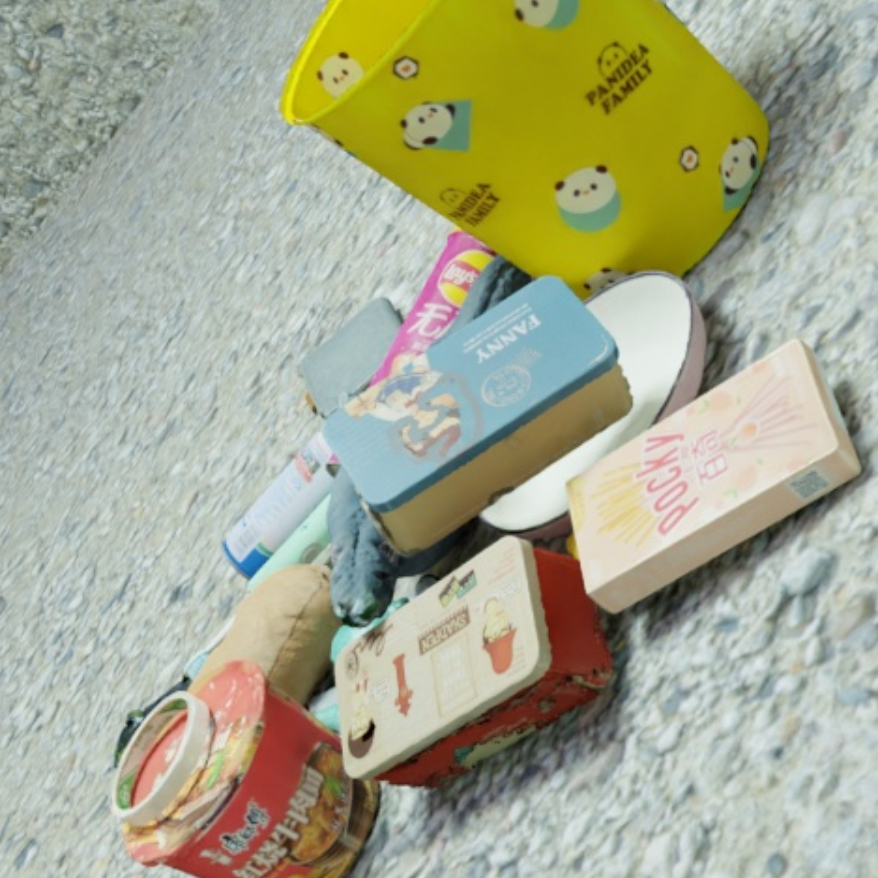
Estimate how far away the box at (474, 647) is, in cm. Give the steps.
Edge pixels: (343, 750), (597, 606)
Physical span ≈ 16.5 cm
Span in pixels = √((597 - 343)² + (750 - 606)²) = 292 px
Focal length ≈ 1720 px
Depth = focal length · physical span / span in pixels = 1720 · 16.5 / 292 = 97.2 cm
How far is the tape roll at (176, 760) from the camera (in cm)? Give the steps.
Edge pixels: (204, 702), (117, 818)
Physical span ≈ 8.9 cm
Span in pixels = √((204 - 117)² + (818 - 702)²) = 145 px
Depth = focal length · physical span / span in pixels = 1720 · 8.9 / 145 = 105.6 cm
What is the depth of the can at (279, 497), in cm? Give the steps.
Edge pixels: (330, 451), (232, 565)
Physical span ≈ 11.9 cm
Span in pixels = √((330 - 232)² + (565 - 451)²) = 150 px
Depth = focal length · physical span / span in pixels = 1720 · 11.9 / 150 = 136.5 cm
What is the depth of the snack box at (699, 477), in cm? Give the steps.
Edge pixels: (576, 551), (836, 402)
Physical span ≈ 15.9 cm
Span in pixels = √((836 - 576)² + (551 - 402)²) = 300 px
Depth = focal length · physical span / span in pixels = 1720 · 15.9 / 300 = 91.2 cm
